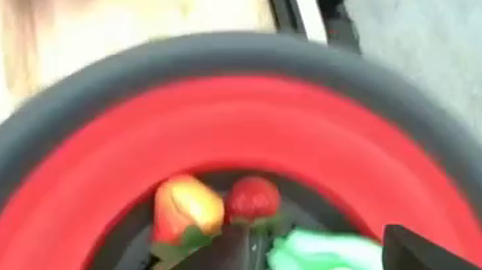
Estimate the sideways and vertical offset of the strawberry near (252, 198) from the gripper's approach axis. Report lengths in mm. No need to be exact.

To center the strawberry near (252, 198) on the tool axis, the gripper moves 21 millimeters to the left and 24 millimeters down.

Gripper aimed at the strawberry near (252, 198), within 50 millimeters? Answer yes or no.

yes

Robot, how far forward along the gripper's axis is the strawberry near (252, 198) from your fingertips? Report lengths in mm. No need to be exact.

The remaining forward travel before the fingers are even with the strawberry near (252, 198) is 78 millimeters.

